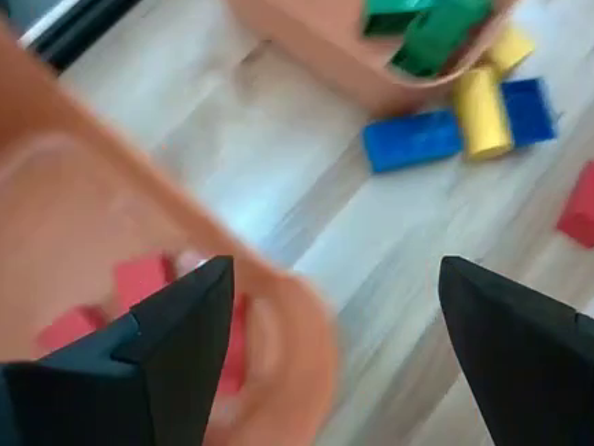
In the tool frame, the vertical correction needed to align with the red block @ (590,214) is 5.3 cm down.
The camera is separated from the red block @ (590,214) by 29.7 cm.
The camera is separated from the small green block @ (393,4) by 31.4 cm.
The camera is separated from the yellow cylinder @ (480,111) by 30.8 cm.
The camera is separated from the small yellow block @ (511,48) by 31.6 cm.
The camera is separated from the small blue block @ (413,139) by 31.0 cm.
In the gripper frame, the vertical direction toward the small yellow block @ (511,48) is up.
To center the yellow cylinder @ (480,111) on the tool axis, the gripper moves 11.7 cm right and 1.0 cm up.
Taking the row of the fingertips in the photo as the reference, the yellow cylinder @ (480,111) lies above it.
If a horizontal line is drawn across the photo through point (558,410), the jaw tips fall above it.
